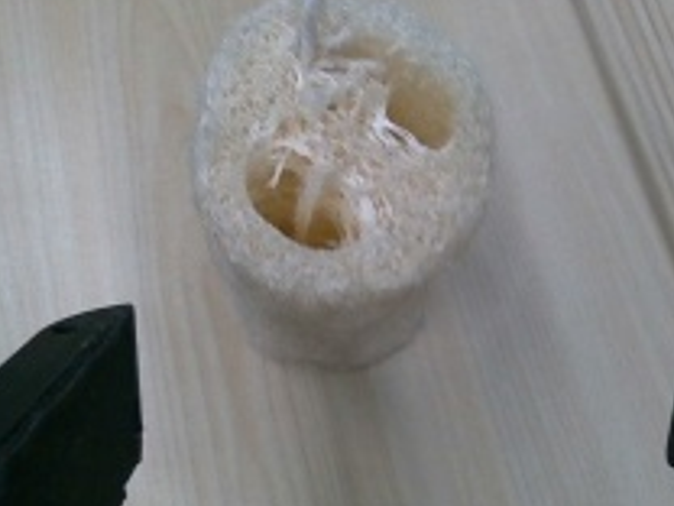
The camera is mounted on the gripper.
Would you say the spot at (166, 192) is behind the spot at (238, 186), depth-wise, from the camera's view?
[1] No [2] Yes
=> 2
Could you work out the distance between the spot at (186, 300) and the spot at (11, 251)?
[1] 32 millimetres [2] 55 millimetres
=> 2
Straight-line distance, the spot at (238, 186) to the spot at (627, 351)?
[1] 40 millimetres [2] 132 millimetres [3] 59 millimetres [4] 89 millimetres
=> 2
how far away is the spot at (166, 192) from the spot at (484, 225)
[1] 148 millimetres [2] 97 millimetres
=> 2
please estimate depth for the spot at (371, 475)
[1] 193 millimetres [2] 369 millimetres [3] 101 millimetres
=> 1
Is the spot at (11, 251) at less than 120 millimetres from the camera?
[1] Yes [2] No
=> 2
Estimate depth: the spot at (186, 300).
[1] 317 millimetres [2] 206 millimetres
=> 2
